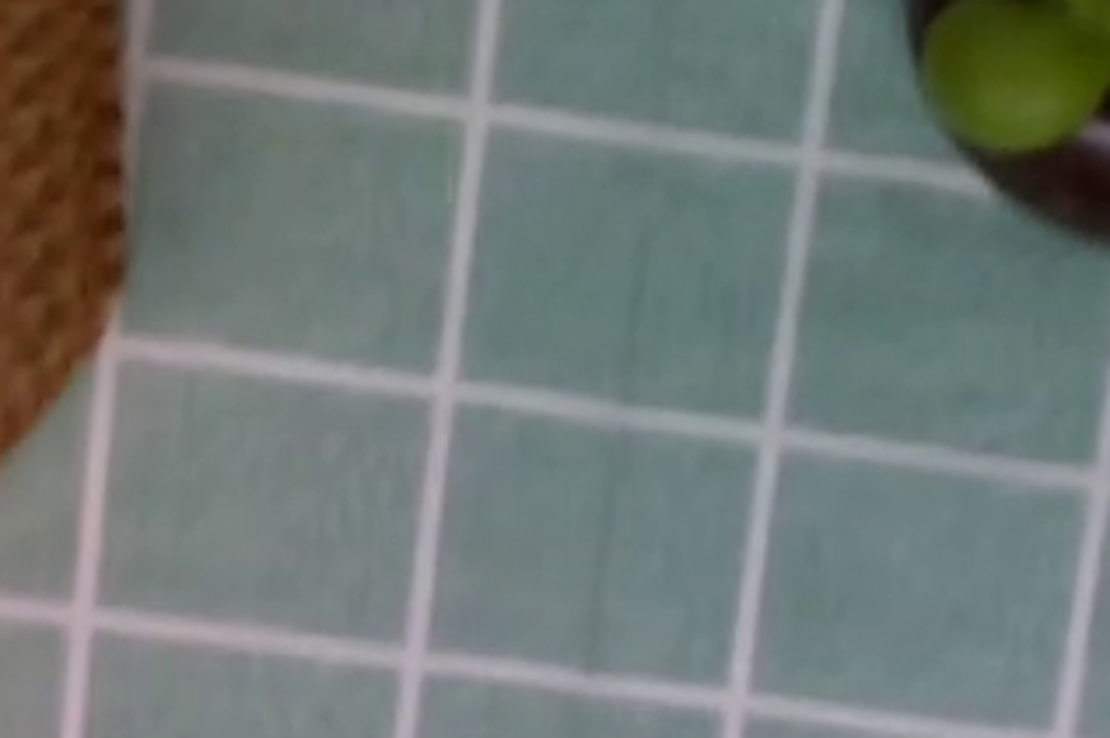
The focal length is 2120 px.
**Question:** Planning a pinch grasp on the fruit @ (1020,78): how wide is it? Measure in cm.
**Answer:** 2.0 centimeters

**Question:** From the camera, how far is the fruit @ (1020,78)? Measure in cm.
**Answer:** 24.4 centimeters

